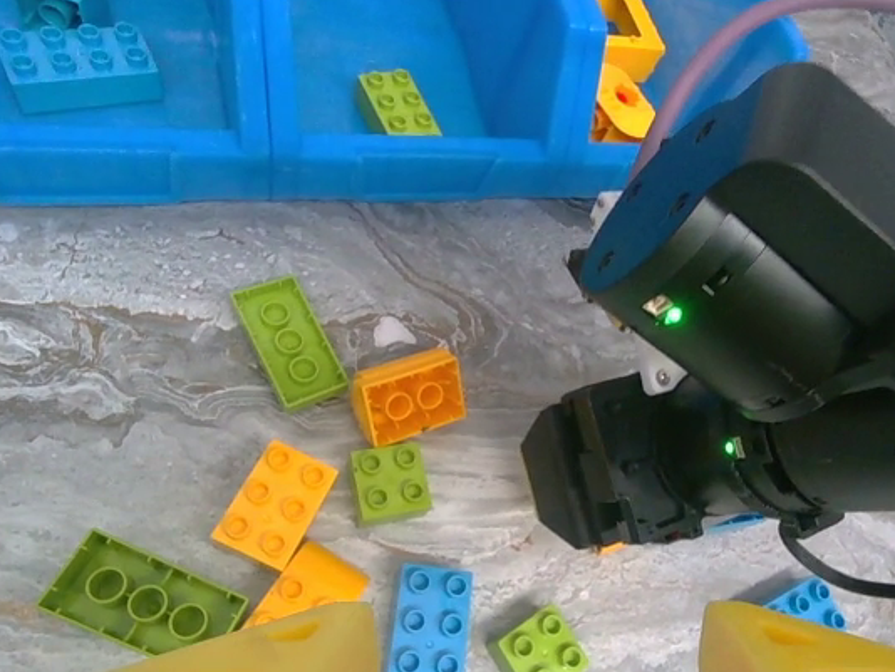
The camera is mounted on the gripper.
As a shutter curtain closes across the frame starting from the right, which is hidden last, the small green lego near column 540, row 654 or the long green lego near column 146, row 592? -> the long green lego
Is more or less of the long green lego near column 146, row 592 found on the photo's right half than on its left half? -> less
